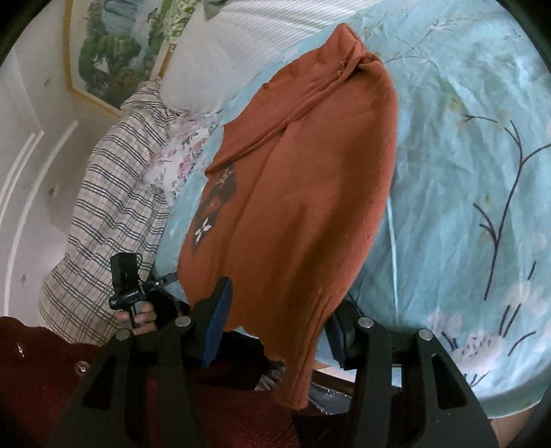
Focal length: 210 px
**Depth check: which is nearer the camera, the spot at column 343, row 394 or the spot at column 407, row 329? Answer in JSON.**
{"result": "spot at column 407, row 329"}

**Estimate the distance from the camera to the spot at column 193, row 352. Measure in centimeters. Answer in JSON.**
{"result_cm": 6.4}

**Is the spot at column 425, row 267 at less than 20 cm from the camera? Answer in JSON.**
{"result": true}

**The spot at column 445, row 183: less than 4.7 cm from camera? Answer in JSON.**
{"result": false}

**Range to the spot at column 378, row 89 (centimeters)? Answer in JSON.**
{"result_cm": 16.2}

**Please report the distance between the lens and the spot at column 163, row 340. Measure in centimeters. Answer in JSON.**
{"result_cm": 6.5}

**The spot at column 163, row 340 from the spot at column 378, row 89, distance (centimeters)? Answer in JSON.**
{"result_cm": 25.6}

